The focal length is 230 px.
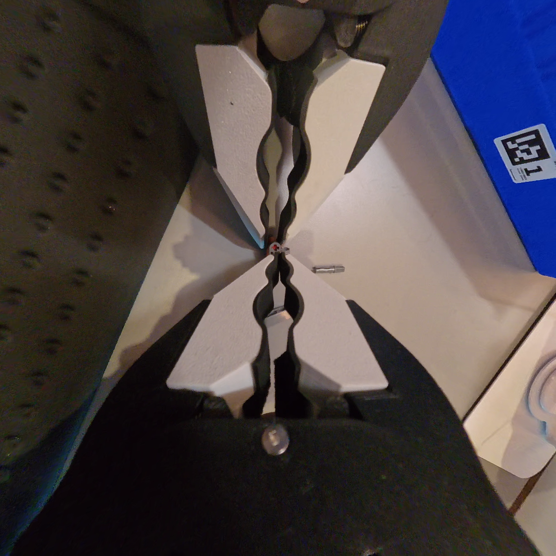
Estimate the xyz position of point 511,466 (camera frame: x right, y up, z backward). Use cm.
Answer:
(28.0, -22.6, -27.9)

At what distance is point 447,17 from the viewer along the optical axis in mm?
141

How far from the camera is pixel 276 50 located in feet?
0.314

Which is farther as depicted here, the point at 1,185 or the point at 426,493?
the point at 1,185

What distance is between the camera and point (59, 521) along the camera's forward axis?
1.63 inches

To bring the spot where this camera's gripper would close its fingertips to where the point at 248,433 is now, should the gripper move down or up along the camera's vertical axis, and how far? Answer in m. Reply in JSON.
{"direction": "down", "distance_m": 0.048}

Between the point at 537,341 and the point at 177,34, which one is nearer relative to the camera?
the point at 177,34

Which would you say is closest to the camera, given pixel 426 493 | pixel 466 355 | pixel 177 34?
pixel 426 493

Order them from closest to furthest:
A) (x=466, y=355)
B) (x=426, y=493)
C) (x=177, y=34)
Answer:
(x=426, y=493)
(x=177, y=34)
(x=466, y=355)

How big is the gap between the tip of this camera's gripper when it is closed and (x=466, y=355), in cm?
22.3

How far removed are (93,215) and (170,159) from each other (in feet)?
0.168

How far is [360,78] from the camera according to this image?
0.272 ft

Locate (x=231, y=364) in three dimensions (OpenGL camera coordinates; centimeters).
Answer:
(-1.4, -2.6, -6.9)

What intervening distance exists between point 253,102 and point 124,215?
0.092 metres

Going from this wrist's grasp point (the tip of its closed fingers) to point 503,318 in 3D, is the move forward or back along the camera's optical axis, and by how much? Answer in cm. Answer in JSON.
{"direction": "forward", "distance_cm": 8.0}

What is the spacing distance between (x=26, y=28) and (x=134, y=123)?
5.2 centimetres

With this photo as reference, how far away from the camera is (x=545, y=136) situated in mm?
145

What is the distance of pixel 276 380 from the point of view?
0.191m

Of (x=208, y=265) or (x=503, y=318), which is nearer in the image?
(x=208, y=265)

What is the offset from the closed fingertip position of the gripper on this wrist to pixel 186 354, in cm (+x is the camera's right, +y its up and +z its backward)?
(-2.8, -3.8, 8.1)

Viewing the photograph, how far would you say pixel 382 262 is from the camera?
0.627 feet

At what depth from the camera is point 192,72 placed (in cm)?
7.9

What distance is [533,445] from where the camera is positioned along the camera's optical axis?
0.280 metres

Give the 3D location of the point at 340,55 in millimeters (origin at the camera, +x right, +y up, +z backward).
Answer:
(23, 81, -84)

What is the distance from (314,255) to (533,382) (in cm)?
28.9

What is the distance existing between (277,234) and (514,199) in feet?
0.652

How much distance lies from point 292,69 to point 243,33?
0.037 metres
